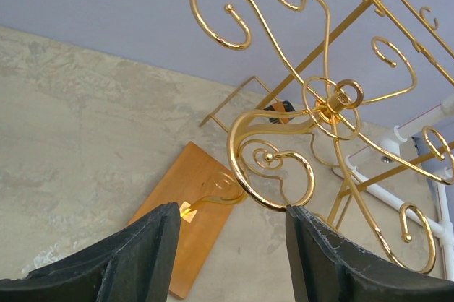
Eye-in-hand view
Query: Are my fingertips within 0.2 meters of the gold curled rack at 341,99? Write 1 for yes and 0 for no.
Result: 1
